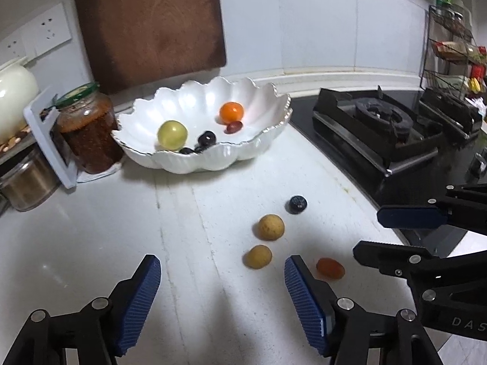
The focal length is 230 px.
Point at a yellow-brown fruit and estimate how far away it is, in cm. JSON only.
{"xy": [257, 256], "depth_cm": 20.5}
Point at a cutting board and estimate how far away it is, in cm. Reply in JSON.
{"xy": [149, 8], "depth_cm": 29.2}
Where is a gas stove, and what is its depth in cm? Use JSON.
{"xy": [378, 124], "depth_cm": 29.7}
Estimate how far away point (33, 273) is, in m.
0.23
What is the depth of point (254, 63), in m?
0.46
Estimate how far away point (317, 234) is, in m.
0.23
